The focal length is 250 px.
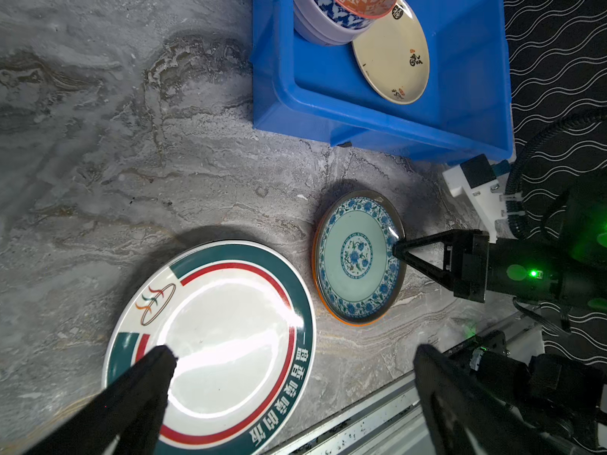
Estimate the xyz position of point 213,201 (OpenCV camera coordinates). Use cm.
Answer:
(-8.9, -2.5, 24.3)

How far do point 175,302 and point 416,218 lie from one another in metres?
0.349

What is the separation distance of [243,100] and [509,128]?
36.3 centimetres

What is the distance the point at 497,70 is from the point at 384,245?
28.6 cm

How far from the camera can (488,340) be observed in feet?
1.601

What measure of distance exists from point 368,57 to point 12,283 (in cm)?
42.3

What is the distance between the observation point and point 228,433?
0.767ft

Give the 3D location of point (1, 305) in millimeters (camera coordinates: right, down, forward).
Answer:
(-207, 50, 169)

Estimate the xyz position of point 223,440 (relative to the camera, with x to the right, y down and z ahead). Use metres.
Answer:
(-0.071, 0.173, 0.230)

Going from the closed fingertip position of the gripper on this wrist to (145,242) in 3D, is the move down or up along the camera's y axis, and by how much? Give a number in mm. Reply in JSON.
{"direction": "up", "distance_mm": 34}

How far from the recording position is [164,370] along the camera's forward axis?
3.84 inches

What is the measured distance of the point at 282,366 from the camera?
0.265 metres

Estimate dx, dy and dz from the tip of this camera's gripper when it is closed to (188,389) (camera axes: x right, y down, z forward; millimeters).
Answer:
(-94, 83, 124)

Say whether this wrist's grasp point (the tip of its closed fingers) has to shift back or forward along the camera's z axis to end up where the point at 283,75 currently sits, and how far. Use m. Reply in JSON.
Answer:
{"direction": "forward", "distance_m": 0.079}

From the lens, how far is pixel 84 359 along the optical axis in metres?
0.193

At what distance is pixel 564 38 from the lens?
55.2cm

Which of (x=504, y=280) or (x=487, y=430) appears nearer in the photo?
(x=487, y=430)

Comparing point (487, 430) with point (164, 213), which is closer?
point (487, 430)

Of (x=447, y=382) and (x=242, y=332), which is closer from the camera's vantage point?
(x=447, y=382)

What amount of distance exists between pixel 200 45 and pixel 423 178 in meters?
0.356

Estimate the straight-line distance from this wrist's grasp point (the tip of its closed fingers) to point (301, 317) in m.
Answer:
0.179

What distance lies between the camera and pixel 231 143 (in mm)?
253

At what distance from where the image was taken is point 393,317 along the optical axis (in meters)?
0.372

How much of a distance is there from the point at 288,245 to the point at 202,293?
0.101 meters

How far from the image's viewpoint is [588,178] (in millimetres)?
226

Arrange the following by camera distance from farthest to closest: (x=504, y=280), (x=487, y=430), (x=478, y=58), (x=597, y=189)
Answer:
(x=478, y=58) → (x=504, y=280) → (x=597, y=189) → (x=487, y=430)

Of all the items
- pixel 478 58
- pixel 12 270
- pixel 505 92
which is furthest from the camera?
pixel 478 58
